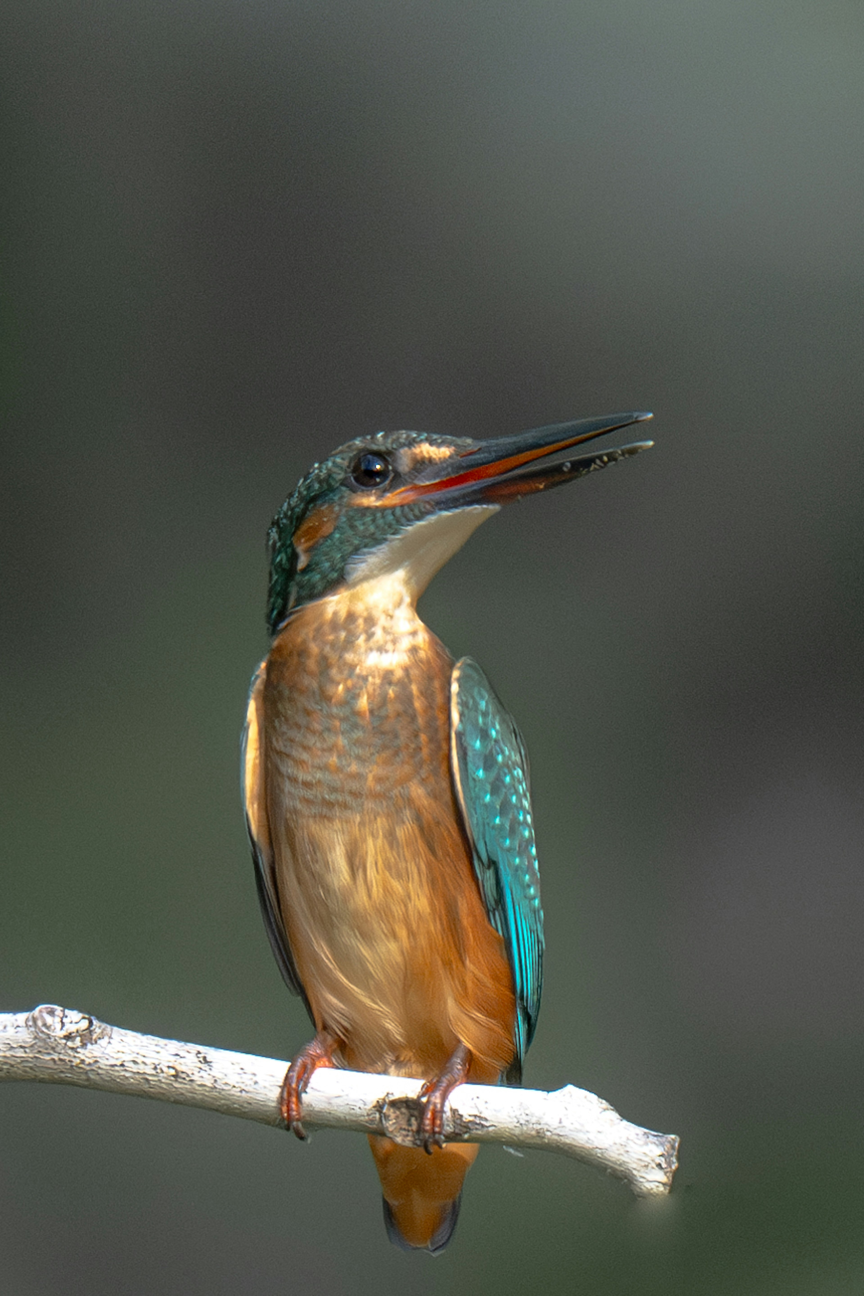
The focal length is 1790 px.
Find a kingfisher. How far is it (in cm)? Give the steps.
Pixel: (398, 789)
Edges: (398, 433), (404, 1243)
Size in the image = √((404 − 398)² + (1243 − 433)²) = 810 px
Real size ≈ 12.8 cm
Depth = focal length × real size / size in the image = 1790 × 12.8 / 810 = 28.3 cm
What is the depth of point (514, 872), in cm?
29.0
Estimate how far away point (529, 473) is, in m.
0.263
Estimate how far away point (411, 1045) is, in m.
0.294
